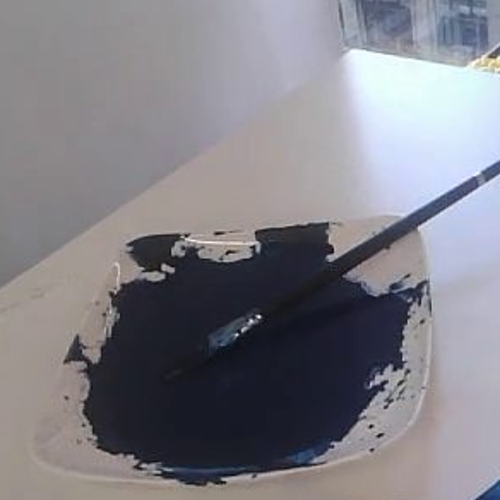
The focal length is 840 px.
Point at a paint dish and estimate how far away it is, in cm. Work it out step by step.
Pixel: (322, 386)
Edges: (63, 369), (428, 340)
Size in the image = √((428 - 63)² + (369 - 340)²) = 366 px
True size ≈ 23.0 cm
Distance = focal length · true size / size in the image = 840 · 23.0 / 366 = 52.8 cm
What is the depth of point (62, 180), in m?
0.725
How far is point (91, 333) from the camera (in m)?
0.556
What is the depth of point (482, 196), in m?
0.680
